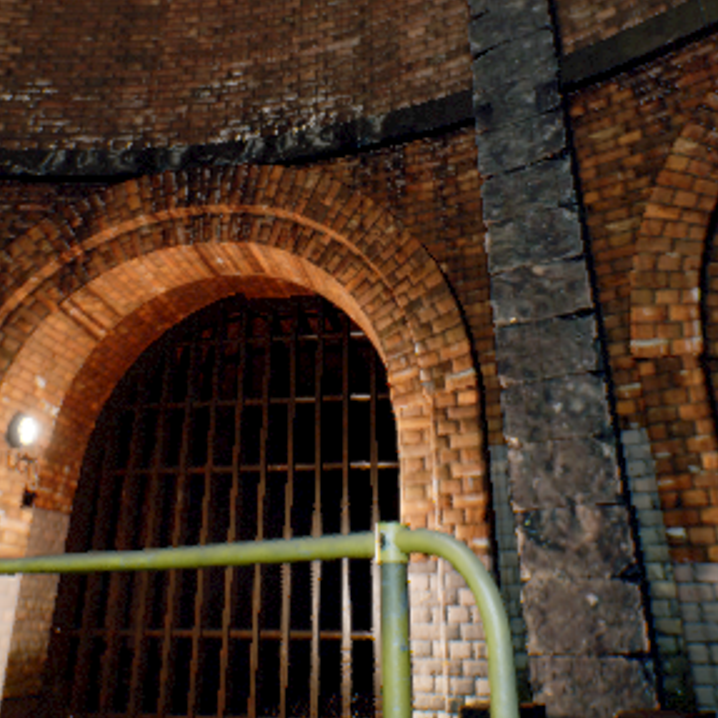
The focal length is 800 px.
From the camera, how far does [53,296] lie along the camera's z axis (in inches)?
264

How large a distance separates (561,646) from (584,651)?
4.9 inches

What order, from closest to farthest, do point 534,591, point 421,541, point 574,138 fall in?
point 421,541 < point 534,591 < point 574,138

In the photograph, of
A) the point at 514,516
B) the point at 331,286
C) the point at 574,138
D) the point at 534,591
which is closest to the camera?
the point at 534,591

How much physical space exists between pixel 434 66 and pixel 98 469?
5.78 meters

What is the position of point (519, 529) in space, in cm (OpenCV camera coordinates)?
(94, 95, 510)

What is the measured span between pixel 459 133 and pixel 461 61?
709mm

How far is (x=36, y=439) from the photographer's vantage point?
7013 millimetres

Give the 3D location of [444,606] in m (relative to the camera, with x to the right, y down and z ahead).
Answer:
(0.51, 1.44, 5.28)

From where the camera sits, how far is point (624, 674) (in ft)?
15.2

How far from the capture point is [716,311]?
4891mm

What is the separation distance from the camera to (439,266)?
19.5 ft

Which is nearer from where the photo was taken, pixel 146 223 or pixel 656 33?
pixel 656 33

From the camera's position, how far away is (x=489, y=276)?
5.81 meters

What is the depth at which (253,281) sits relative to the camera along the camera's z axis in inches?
351

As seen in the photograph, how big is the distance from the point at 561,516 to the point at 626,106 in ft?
9.28

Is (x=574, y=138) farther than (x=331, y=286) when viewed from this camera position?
No

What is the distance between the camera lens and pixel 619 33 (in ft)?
18.3

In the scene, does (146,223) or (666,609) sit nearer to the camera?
(666,609)

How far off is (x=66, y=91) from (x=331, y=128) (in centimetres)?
275

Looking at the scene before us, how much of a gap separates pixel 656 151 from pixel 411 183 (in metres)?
1.87

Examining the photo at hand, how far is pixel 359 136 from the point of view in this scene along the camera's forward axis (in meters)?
6.53

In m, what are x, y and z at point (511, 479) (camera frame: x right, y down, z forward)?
(0.93, 0.68, 5.19)
